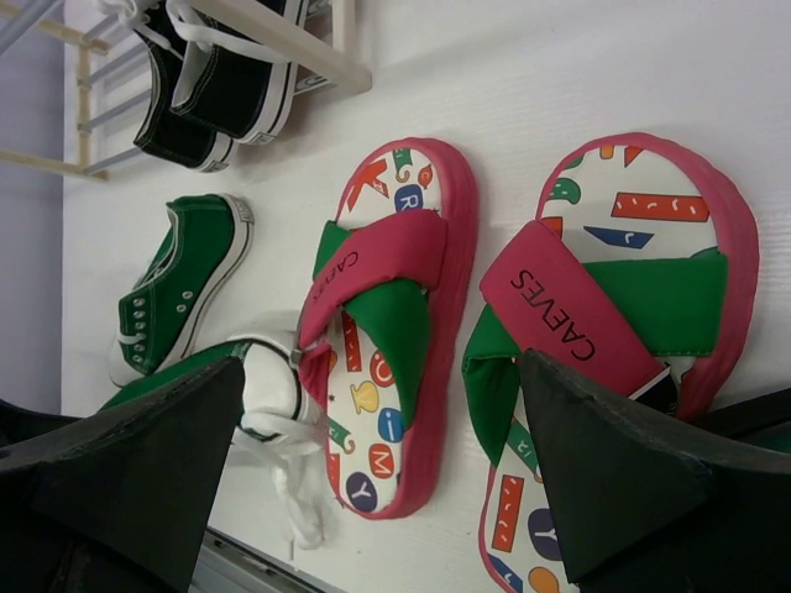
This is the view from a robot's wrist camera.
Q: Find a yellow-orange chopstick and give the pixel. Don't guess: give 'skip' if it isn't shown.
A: skip
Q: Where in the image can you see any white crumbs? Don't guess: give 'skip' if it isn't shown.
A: skip
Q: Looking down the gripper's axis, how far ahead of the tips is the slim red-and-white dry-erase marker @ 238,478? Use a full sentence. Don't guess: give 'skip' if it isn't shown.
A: skip
